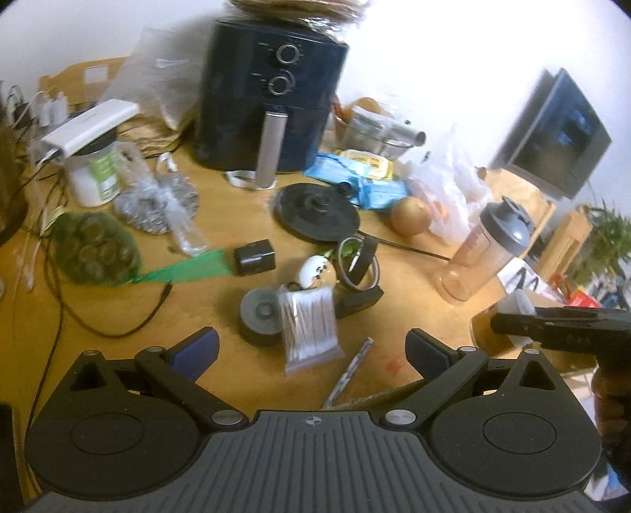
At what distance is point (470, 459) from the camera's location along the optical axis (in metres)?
0.04

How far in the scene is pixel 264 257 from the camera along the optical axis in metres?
0.32

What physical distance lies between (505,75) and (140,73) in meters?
0.89

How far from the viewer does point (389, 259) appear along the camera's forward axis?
1.415ft

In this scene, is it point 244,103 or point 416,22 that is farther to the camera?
point 416,22

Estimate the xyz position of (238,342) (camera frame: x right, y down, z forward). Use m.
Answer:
(-0.077, 0.082, 0.287)

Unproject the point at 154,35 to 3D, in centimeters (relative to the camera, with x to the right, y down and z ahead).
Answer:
(-27.8, -39.8, 33.8)

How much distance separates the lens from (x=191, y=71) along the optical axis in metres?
0.39

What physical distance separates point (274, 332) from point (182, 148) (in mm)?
358

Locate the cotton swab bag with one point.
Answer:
[310, 322]

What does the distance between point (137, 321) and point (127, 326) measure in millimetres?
13

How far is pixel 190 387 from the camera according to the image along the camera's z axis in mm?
71

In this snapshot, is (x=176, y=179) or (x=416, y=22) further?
(x=416, y=22)

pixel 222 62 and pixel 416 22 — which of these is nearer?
pixel 222 62

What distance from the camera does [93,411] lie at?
0.05 metres

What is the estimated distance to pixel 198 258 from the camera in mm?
324

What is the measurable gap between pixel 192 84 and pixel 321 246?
0.36m

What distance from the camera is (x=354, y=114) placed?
48.9cm
